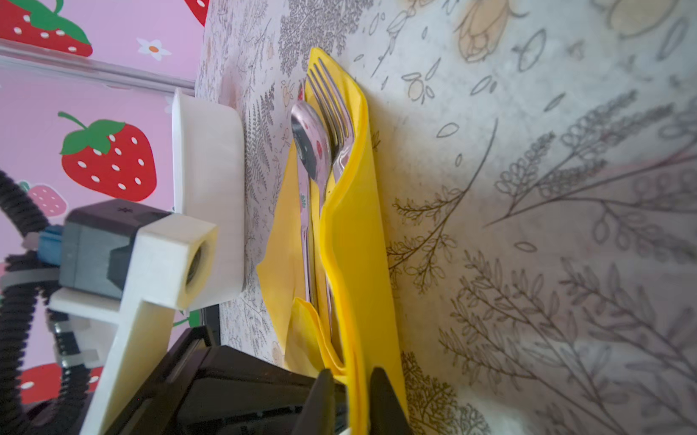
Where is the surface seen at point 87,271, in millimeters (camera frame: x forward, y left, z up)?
(108, 99, -19)

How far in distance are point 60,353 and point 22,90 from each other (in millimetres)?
796

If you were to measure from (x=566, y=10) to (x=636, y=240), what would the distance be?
0.179ft

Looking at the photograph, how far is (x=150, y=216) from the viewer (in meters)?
0.121

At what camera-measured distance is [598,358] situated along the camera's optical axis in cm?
6.7

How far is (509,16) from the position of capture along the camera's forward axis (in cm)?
8.3

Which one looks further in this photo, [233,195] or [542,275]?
[233,195]

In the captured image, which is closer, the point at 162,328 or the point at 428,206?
the point at 428,206

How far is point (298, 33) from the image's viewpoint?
20.3cm

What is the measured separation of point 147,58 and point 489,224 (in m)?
0.845

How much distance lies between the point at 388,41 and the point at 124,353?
161 millimetres

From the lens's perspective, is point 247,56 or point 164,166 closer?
point 247,56

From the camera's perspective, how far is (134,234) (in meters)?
0.108

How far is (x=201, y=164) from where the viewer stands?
0.978ft

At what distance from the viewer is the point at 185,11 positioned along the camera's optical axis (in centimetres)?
56.8

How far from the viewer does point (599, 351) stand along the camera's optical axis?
6.7 centimetres

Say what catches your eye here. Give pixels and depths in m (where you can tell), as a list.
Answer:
- paper napkin (359, 239)
- fork (330, 103): 0.156 m

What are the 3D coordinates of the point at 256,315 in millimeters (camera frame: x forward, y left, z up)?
(321, 104, -104)
